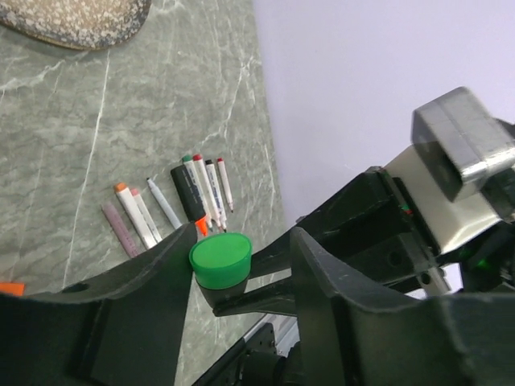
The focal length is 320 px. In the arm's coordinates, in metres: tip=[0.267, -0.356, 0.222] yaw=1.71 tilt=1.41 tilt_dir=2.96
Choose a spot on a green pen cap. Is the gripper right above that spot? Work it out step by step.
Green pen cap: pixel (219, 257)
Where the gripper would land: (15, 255)
Error right in the image ≈ -0.017 m, ignoring height (the point only appears right of the landing spot because of the viewpoint)
Error up in the image ≈ -0.014 m
Image right, in the arm's axes = (cos(yaw), sin(yaw)) = (cos(1.71), sin(1.71)) = (-0.139, 0.990)
Image up, in the arm's axes = (-sin(yaw), cos(yaw)) = (-0.990, -0.139)
Move = error right * image right + error up * image up = -0.017 * (-0.139, 0.990) + (-0.014) * (-0.990, -0.139) = (0.016, -0.015) m
Goal = tip + move = (0.267, -0.356) + (0.016, -0.015) = (0.283, -0.371) m
Distance to move = sqrt(0.016^2 + (-0.015)^2) = 0.022 m
Lined up (within 0.02 m)? 0.022 >= 0.02, so no
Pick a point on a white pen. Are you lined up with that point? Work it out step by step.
White pen: pixel (156, 192)
Where the gripper would land: (15, 255)
Error right in the image ≈ 0.123 m
Error up in the image ≈ 0.090 m
Image right, in the arm's axes = (cos(yaw), sin(yaw)) = (cos(1.71), sin(1.71)) = (-0.139, 0.990)
Image up, in the arm's axes = (-sin(yaw), cos(yaw)) = (-0.990, -0.139)
Move = error right * image right + error up * image up = 0.123 * (-0.139, 0.990) + 0.090 * (-0.990, -0.139) = (-0.106, 0.109) m
Goal = tip + move = (0.267, -0.356) + (-0.106, 0.109) = (0.161, -0.247) m
Distance to move = sqrt((-0.106)^2 + 0.109^2) = 0.152 m
Lined up (within 0.02 m)? 0.152 >= 0.02, so no
